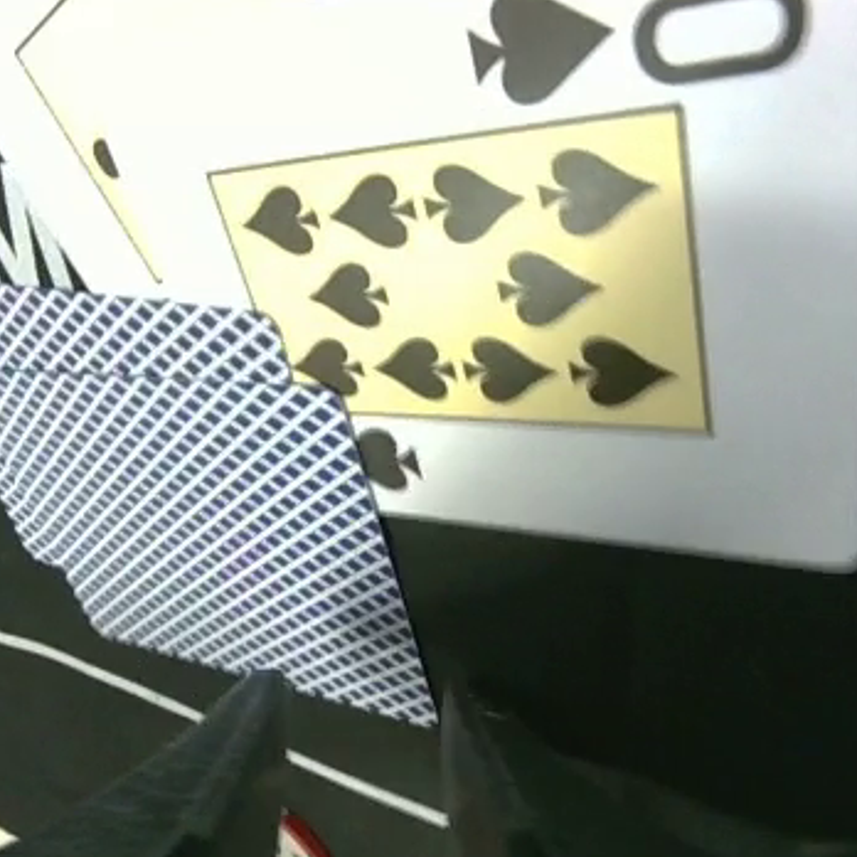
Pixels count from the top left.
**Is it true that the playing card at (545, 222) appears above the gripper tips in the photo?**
yes

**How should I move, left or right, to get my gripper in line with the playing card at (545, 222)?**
right

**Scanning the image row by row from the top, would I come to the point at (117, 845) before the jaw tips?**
no

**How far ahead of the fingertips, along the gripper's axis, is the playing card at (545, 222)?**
about 0.6 cm

